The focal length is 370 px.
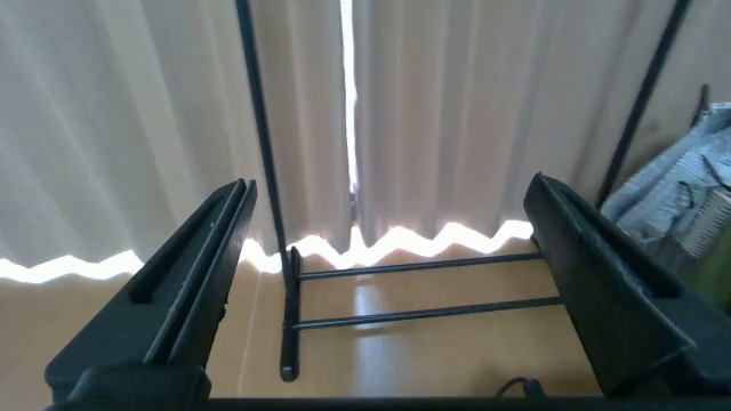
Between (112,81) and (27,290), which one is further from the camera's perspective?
(27,290)

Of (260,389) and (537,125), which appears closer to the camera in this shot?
(260,389)

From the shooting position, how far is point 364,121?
892mm

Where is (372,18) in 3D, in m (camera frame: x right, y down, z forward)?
(0.020, -0.387, 0.773)

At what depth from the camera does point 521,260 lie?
1085 mm

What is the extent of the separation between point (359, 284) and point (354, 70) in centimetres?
56.0

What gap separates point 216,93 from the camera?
2.815 ft

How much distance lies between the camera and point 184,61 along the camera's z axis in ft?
2.580

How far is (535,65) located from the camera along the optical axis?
2.756 ft

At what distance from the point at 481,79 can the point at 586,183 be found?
45.8 cm

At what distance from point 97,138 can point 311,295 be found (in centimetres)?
64.4

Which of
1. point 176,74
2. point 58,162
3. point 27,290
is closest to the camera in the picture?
point 176,74

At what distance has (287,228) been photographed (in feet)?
3.577

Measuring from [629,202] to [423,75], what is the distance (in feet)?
1.610

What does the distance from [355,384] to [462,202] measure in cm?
58.9

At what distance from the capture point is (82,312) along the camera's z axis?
3.236 ft

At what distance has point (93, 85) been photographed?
814 mm

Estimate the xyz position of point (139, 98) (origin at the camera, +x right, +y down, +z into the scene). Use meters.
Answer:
(-0.515, -0.246, 0.856)

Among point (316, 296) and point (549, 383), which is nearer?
point (549, 383)

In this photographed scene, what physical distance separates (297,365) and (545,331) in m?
0.593

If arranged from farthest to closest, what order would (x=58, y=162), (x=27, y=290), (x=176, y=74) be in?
1. (x=27, y=290)
2. (x=58, y=162)
3. (x=176, y=74)

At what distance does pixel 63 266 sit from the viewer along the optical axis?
1.104 m

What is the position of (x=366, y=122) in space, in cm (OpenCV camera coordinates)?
(0.7, -19.7, 89.4)
